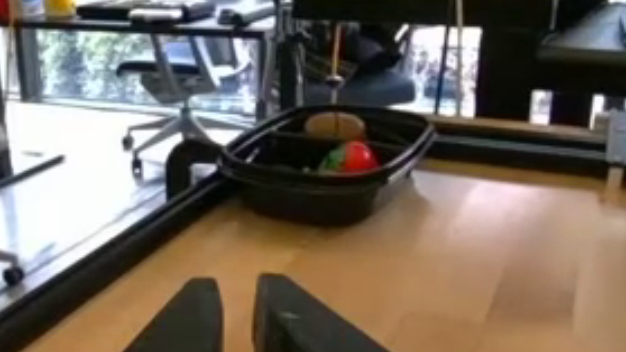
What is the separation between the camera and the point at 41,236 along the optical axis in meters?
2.29

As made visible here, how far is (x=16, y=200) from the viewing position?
2.59 m

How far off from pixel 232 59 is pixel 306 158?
210.5 cm

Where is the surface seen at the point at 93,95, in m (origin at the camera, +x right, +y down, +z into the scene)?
(-1.066, -0.393, 3.403)

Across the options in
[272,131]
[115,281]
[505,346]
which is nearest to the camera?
[505,346]

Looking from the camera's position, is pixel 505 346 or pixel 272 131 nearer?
pixel 505 346

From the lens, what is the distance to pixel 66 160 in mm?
3061

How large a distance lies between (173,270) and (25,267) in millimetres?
1756

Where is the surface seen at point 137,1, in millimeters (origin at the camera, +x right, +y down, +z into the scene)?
(-533, -533, 2159)

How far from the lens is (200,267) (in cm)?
51.0

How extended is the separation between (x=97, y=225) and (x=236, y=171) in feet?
6.40

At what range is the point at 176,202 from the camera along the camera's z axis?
589 millimetres

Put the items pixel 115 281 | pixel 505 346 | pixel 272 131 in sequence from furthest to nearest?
pixel 272 131 > pixel 115 281 > pixel 505 346

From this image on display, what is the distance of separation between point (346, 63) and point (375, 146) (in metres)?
1.61

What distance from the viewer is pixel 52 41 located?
3367mm

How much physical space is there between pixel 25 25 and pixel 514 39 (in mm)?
1544

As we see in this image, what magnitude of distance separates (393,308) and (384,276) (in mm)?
42

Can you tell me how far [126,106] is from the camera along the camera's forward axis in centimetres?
339.4

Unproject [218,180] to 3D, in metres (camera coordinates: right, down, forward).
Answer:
(-0.084, 0.004, 0.637)

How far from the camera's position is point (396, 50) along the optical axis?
2406 millimetres

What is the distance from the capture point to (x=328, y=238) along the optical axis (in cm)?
56.7
